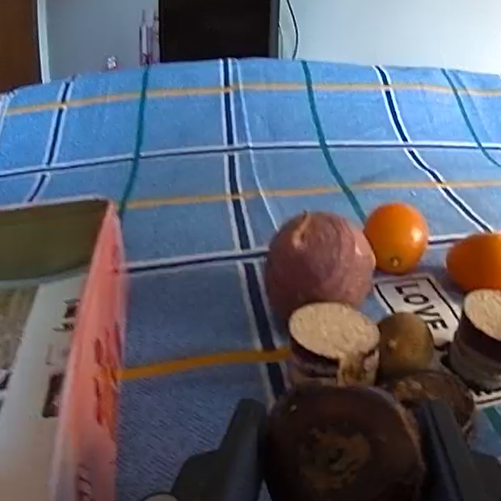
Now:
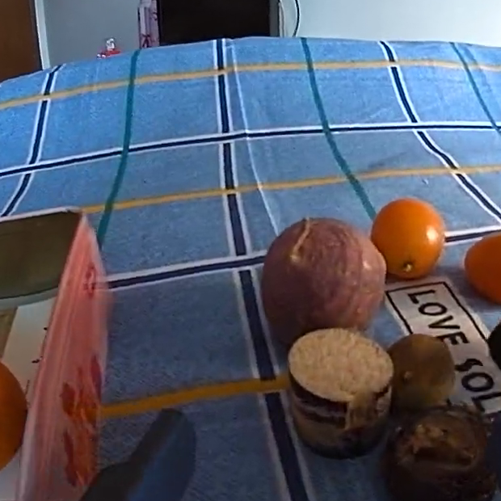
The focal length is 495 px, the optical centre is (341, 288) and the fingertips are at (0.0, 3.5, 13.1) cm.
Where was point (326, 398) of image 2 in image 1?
[322, 355]
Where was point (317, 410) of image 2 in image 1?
[314, 366]
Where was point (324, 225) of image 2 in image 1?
[322, 216]
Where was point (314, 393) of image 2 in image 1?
[312, 350]
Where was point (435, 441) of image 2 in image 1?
[416, 393]
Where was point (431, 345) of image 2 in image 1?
[414, 322]
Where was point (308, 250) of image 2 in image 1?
[308, 236]
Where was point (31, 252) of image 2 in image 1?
[53, 238]
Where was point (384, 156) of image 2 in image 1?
[375, 170]
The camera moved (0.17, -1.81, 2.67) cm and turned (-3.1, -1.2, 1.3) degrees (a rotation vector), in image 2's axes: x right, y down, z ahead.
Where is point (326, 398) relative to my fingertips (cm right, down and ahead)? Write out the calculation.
Match in image 1: (322, 355)
Lens distortion: small
Without the rotation = (322, 355) rotated by (3.1, 1.2, -1.3) degrees = (334, 328)
Parallax in y = 328 - 398 = -70 px
Pixels from centre = 328 - 288 = 40 px
Depth = (focal length × move down - pixels from centre × move ahead) / parallax = (495 × (-1.81) - 40 × 2.67) / (-70) = (-895.95 - 106.8) / (-70) = -1002.75 / (-70) = 14.3 cm
Right of the camera = (x - centre x) × depth / focal length = (326 - 341) × 14.3 / 495 = -0.4 cm
Down from the camera = (y - centre y) × depth / focal length = (398 - 288) × 14.3 / 495 = 3.2 cm
From the fingertips = (right, down, depth) - fingertips = (-0.4, 3.2, 14.3) - (0.0, 3.5, 13.1) = (-0.4, -0.3, 1.2) cm
Is that point where the fingertips would close? maybe
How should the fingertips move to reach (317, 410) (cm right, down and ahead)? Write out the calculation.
Match in image 1: (314, 366)
Lens distortion: small
Without the rotation = (314, 366) rotated by (3.1, 1.2, -1.3) degrees = (326, 339)
Parallax in y = 339 - 410 = -71 px
Pixels from centre = 339 - 288 = 51 px
Depth = (focal length × move down - pixels from centre × move ahead) / parallax = (495 × (-1.81) - 51 × 2.67) / (-71) = (-895.95 - 136.17) / (-71) = -1032.12 / (-71) = 14.5 cm
Right of the camera = (x - centre x) × depth / focal length = (317 - 341) × 14.5 / 495 = -0.7 cm
Down from the camera = (y - centre y) × depth / focal length = (410 - 288) × 14.5 / 495 = 3.6 cm
From the fingertips = (right, down, depth) - fingertips = (-0.7, 3.6, 14.5) - (0.0, 3.5, 13.1) = (-0.7, 0.1, 1.4) cm
Is that point where the fingertips would close? maybe
